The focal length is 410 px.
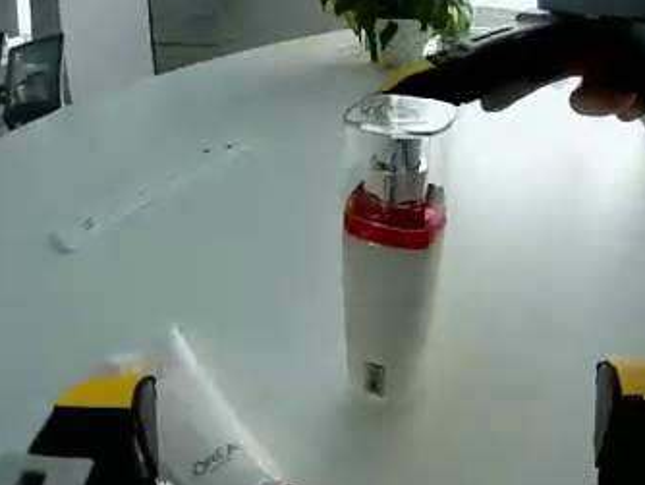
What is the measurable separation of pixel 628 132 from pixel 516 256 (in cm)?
49.5

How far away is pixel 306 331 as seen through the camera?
10.82 inches

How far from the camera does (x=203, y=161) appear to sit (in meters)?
0.502

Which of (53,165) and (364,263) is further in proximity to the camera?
(53,165)

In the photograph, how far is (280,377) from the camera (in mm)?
244

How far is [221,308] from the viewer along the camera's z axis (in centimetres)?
29.4

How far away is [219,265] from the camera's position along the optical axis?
334 mm

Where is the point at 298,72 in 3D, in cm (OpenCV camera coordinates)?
(-6.4, -39.7, 90.2)

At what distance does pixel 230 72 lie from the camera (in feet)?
3.072

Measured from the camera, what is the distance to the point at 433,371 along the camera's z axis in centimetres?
23.9

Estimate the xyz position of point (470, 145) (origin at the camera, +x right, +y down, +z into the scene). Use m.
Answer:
(0.201, -0.130, 0.518)

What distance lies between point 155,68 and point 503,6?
2.758 m

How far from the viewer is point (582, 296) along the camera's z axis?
0.897ft

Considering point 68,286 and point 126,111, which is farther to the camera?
point 126,111

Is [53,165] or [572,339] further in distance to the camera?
[53,165]

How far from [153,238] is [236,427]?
9.06 inches

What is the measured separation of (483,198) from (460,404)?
0.825 feet
